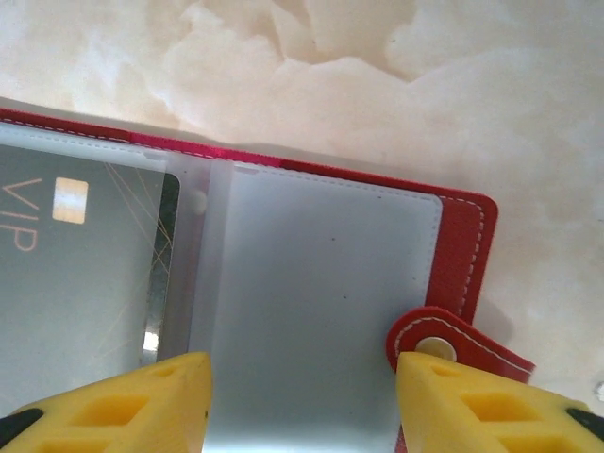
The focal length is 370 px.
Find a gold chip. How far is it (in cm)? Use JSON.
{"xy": [70, 200], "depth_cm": 9.8}
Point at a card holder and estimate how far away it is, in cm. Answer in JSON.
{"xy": [464, 247], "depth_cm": 9.9}
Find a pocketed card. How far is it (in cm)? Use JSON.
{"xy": [75, 283], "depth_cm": 10.0}
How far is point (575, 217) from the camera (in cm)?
10.0
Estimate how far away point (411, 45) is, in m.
0.098
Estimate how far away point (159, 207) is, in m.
0.098
